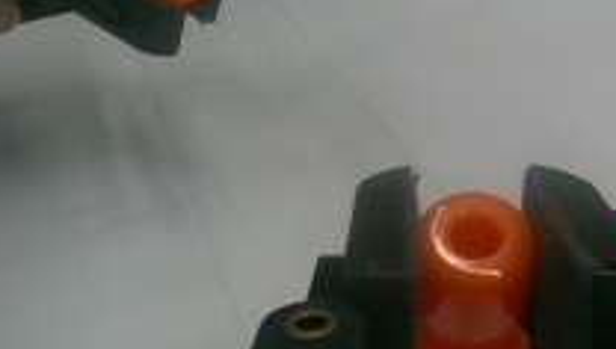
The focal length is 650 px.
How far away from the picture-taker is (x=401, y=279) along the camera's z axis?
69mm

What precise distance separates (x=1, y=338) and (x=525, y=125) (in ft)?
0.741

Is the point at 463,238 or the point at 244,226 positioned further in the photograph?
the point at 244,226

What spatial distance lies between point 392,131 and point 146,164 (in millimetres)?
116

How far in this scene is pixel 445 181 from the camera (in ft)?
0.873

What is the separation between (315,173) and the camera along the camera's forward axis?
0.945 feet

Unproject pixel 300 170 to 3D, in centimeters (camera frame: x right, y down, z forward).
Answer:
(-0.2, -0.2, 29.1)

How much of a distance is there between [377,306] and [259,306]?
0.552 ft

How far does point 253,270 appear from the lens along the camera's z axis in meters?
0.248

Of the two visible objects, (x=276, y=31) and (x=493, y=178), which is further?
(x=276, y=31)

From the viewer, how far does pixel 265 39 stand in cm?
40.0

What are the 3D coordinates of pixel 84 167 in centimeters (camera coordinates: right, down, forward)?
(-10.4, -0.3, 32.5)

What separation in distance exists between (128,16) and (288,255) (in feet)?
0.334

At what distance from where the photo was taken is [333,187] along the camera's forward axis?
0.909ft

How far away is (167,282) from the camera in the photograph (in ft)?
0.827

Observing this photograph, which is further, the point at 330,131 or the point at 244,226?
the point at 330,131

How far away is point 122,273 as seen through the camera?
26.1 cm
